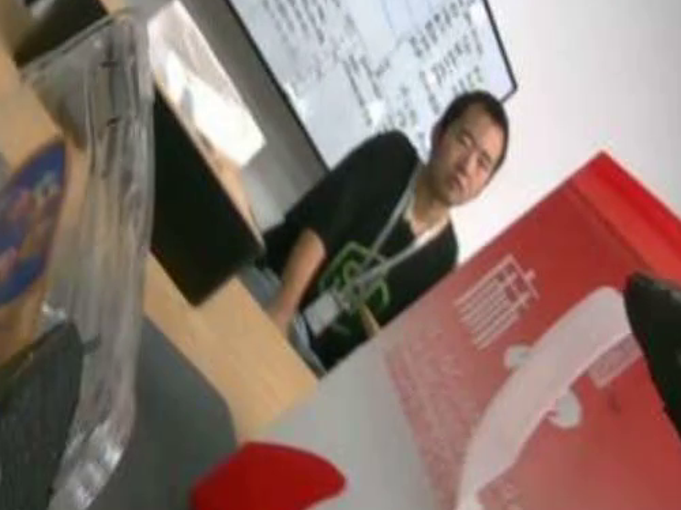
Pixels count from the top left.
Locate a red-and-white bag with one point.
527,475
